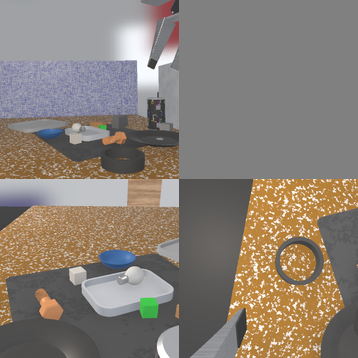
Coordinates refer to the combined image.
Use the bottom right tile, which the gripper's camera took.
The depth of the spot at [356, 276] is 32.0 cm.
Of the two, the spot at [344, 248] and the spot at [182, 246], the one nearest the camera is the spot at [344, 248].
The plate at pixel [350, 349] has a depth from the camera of 30.0 cm.
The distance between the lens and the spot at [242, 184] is 130.3 cm.
